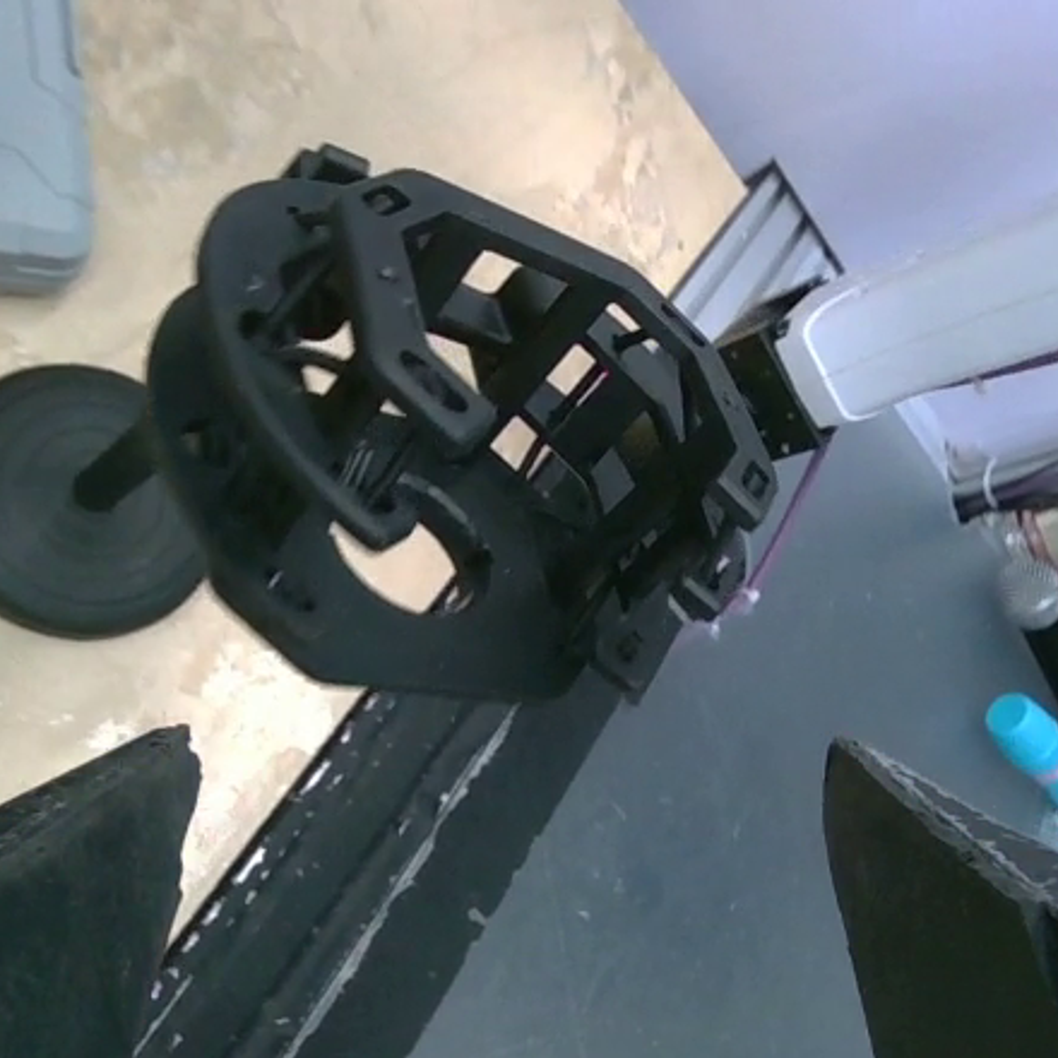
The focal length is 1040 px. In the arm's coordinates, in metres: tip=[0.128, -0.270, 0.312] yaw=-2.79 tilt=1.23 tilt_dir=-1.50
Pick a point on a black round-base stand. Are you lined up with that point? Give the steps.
Black round-base stand: at (66, 539)
Where the gripper would land if lowered straight down: (38, 836)
Gap right in the image ≈ -0.008 m, ignoring height (the point only appears right of the landing spot because of the viewpoint)
Gap up in the image ≈ 0.109 m
Image right, in the arm's axes = (cos(yaw), sin(yaw)) = (cos(-2.79), sin(-2.79)) = (-0.939, -0.344)
Image up, in the arm's axes = (-sin(yaw), cos(yaw)) = (0.344, -0.939)
Move = gap right * image right + gap up * image up = -0.008 * (-0.939, -0.344) + 0.109 * (0.344, -0.939) = (0.045, -0.100) m
New position = tip + move = (0.128, -0.270) + (0.045, -0.100) = (0.173, -0.370) m
Length of the move = sqrt(0.045^2 + (-0.100)^2) = 0.110 m
Lined up (within 0.02 m)? 0.110 >= 0.02, so no
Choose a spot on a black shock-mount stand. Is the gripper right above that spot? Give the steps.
Black shock-mount stand: at (590, 535)
Where the gripper would land if lowered straight down: (38, 836)
Gap right in the image ≈ 0.036 m
Gap up in the image ≈ 0.048 m
Image right, in the arm's axes = (cos(yaw), sin(yaw)) = (cos(-2.79), sin(-2.79)) = (-0.939, -0.344)
Image up, in the arm's axes = (-sin(yaw), cos(yaw)) = (0.344, -0.939)
Move = gap right * image right + gap up * image up = 0.036 * (-0.939, -0.344) + 0.048 * (0.344, -0.939) = (-0.017, -0.057) m
New position = tip + move = (0.128, -0.270) + (-0.017, -0.057) = (0.111, -0.327) m
Length of the move = sqrt((-0.017)^2 + (-0.057)^2) = 0.059 m
Lined up (within 0.02 m)? 0.059 >= 0.02, so no
